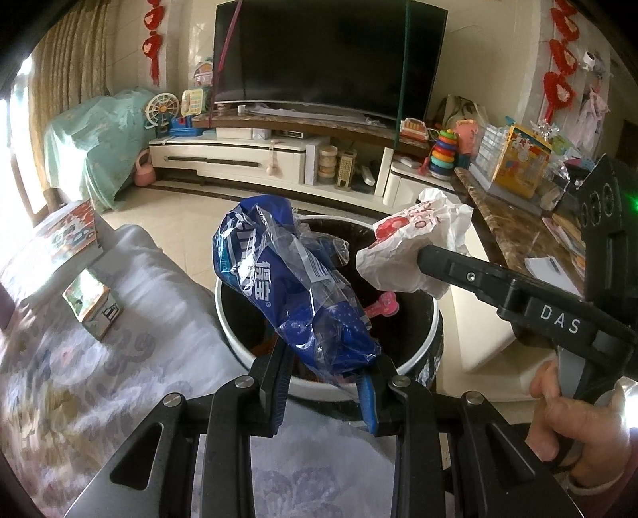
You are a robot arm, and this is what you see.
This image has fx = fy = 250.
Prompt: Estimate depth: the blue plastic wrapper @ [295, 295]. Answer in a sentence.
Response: In camera coordinates, the blue plastic wrapper @ [295, 295] has a depth of 91 mm.

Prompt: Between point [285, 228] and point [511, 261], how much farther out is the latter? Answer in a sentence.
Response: From the camera, point [511, 261] is more distant than point [285, 228] by 336 mm.

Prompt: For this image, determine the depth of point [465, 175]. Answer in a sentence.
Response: From the look of it, point [465, 175] is 769 mm from the camera.

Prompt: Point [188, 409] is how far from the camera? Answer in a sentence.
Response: From the viewpoint of this photo, point [188, 409] is 68 mm away.

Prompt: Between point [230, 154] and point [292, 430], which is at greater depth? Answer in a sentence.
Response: Of point [230, 154] and point [292, 430], the one sitting further away is point [230, 154].

